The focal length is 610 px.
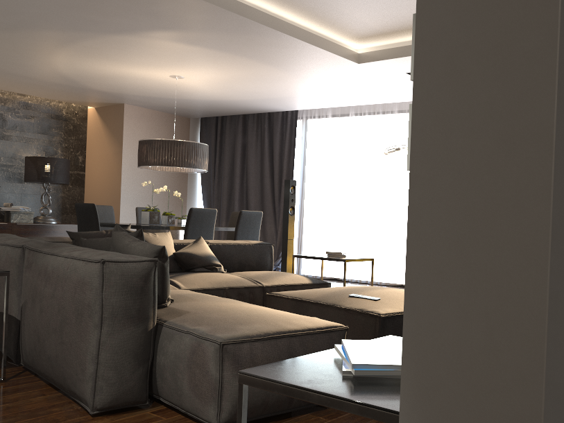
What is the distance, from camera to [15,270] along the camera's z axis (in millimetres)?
3532

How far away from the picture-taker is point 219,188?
1021 centimetres

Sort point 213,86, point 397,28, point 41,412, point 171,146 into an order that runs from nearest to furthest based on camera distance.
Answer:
point 41,412 < point 397,28 < point 171,146 < point 213,86

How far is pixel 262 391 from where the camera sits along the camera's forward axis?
254cm

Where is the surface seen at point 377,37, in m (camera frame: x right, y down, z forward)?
(0.93, -1.69, 5.90)

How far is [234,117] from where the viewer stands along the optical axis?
33.2ft

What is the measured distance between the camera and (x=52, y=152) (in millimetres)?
9475

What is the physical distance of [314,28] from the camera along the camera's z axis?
226 inches

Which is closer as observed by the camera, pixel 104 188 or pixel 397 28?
pixel 397 28

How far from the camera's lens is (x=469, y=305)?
0.70 meters

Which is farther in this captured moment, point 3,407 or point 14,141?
point 14,141

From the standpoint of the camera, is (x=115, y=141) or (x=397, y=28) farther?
(x=115, y=141)

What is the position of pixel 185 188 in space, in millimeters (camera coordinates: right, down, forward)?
(-1587, -372, 10270)

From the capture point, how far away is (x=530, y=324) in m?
0.63

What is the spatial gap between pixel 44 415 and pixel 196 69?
4.87 meters

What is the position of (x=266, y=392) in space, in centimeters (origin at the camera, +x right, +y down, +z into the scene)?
(-6, 76, 256)

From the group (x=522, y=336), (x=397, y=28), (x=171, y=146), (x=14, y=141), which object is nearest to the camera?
(x=522, y=336)

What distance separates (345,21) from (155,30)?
1691 millimetres

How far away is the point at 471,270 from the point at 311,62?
5.78m

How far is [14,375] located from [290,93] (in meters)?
5.34

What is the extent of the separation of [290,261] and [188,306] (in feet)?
9.45

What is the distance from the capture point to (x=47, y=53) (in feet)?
21.6

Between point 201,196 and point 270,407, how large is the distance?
26.8 feet
